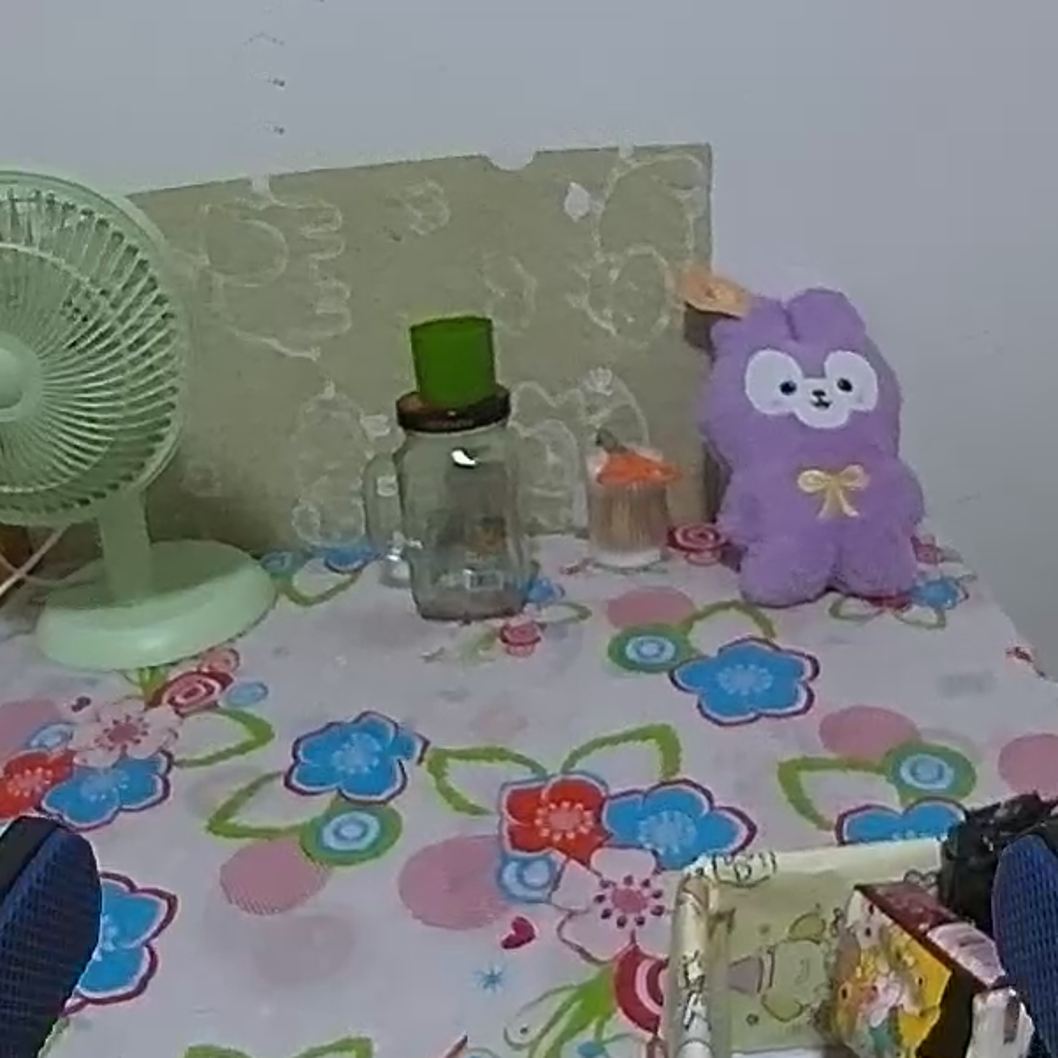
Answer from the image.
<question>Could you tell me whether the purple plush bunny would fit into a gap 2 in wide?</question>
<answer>no</answer>
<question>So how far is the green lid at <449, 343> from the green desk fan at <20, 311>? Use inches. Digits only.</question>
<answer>10.0</answer>
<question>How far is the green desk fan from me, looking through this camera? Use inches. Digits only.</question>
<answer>20.9</answer>
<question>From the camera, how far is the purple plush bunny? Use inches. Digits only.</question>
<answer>27.0</answer>
